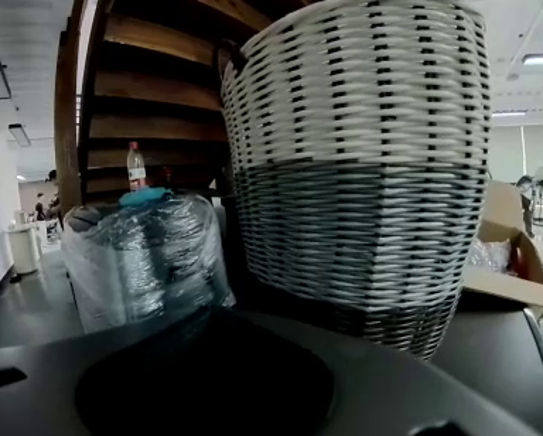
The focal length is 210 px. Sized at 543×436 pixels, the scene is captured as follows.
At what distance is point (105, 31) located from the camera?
1.617 feet

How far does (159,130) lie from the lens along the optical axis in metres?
1.204

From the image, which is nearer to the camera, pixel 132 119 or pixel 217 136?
pixel 132 119

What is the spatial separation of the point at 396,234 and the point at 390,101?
11.1 centimetres

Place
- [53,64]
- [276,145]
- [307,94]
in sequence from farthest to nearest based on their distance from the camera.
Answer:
[53,64]
[276,145]
[307,94]

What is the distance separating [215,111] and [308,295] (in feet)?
4.705

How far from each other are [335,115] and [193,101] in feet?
4.205

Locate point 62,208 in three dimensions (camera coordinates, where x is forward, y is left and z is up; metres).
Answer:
(0.941, 1.304, 0.044)

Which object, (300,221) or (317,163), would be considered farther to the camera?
(300,221)

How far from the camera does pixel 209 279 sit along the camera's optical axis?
2.505 feet

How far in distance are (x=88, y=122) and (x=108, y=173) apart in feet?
1.964

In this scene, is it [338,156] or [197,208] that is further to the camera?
[197,208]

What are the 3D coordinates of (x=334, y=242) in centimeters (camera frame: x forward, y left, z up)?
(21.6, -6.2, -2.4)

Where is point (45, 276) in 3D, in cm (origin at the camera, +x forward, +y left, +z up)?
(222.9, 363.0, -108.0)

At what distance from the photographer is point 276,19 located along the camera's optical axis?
3.296 ft

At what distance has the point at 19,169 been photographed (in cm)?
277.3

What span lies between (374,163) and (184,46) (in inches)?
45.17

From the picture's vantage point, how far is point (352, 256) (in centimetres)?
21.1

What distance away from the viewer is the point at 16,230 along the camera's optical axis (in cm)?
201.0

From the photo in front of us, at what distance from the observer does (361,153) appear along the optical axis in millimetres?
178

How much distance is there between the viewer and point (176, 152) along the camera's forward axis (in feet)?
5.093

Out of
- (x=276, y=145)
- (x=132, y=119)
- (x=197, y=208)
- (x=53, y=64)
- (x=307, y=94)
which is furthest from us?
(x=53, y=64)

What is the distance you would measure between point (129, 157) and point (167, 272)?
45.9 cm
